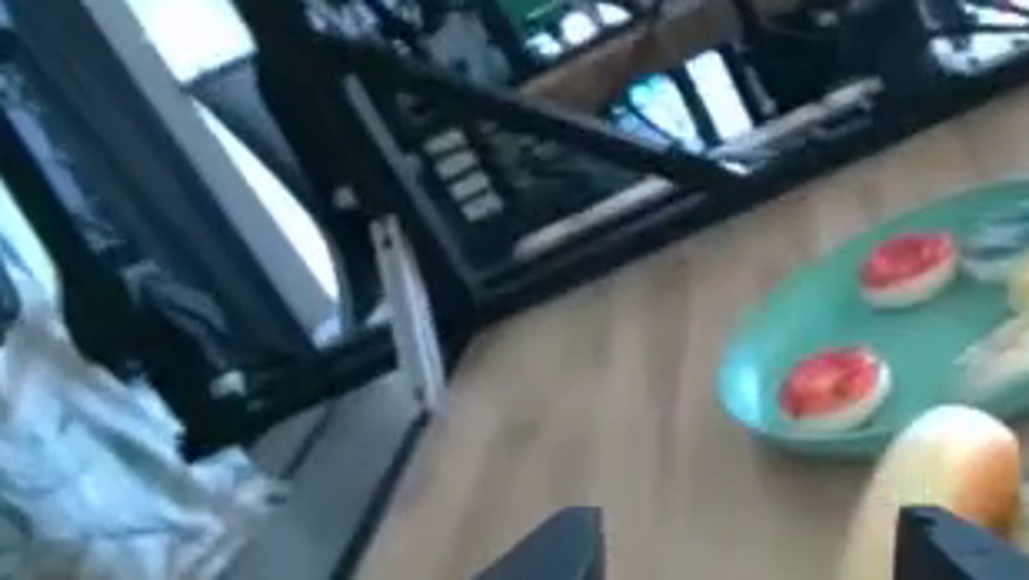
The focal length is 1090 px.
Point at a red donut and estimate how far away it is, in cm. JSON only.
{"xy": [907, 271], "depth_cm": 51.7}
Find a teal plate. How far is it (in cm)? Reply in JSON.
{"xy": [817, 318], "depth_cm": 54.0}
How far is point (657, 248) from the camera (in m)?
0.780
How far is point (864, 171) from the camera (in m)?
0.717
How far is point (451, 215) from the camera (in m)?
0.818
